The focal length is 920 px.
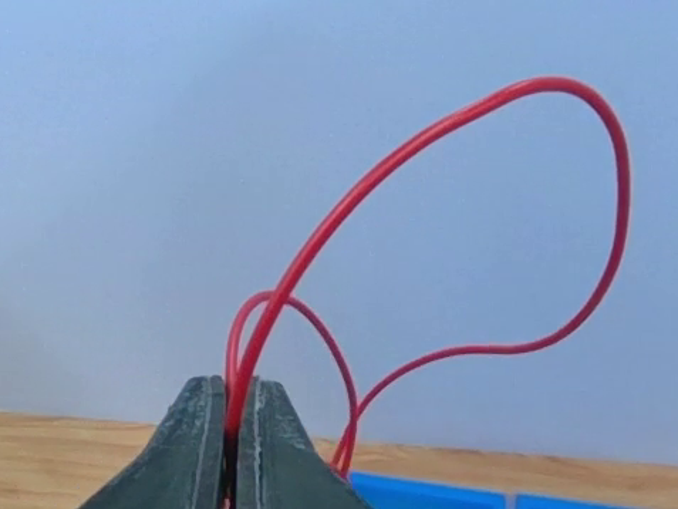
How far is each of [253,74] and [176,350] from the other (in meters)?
0.284

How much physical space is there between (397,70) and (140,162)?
8.15 inches

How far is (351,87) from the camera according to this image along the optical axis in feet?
2.160

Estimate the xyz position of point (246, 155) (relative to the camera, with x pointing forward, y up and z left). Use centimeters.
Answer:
(69.3, 7.4, 7.2)

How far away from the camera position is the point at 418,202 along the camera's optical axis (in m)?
0.715

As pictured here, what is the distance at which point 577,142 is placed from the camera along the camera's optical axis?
68.1 cm

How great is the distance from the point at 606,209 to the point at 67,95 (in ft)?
1.348

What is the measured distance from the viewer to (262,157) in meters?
0.694

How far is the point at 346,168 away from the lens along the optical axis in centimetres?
69.8

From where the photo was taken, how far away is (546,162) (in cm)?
69.1

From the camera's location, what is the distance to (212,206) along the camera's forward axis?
72.3 centimetres

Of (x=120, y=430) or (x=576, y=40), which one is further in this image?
(x=120, y=430)

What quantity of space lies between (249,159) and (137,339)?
0.722ft

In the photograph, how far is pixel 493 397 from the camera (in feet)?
2.757

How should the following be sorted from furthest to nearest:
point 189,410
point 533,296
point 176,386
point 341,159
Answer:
1. point 176,386
2. point 533,296
3. point 341,159
4. point 189,410

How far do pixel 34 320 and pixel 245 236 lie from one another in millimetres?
221

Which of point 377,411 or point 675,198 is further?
point 377,411

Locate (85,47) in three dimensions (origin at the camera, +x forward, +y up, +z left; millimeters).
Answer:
(642, 147, 181)

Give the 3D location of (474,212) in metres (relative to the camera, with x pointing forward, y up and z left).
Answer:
(0.719, 0.031, -0.100)

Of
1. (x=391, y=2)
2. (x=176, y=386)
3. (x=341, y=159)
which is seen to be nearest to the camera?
(x=391, y=2)

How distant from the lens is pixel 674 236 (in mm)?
730

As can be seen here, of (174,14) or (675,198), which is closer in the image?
(174,14)

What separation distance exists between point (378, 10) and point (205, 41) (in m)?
0.120
